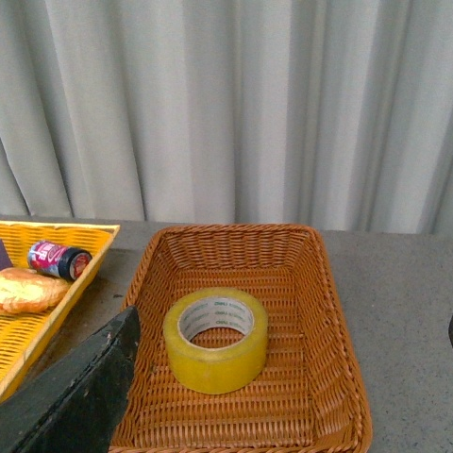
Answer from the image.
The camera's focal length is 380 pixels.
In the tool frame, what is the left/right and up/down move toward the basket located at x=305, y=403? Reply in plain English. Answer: It's 1.6 inches right and 10.6 inches down in the gripper's frame.
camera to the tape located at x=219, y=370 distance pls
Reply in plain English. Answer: 14.1 inches or so.
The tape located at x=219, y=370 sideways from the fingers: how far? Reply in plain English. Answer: Roughly 1.7 inches left.
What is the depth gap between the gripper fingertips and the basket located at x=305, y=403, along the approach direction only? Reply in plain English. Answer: Roughly 6.4 inches.
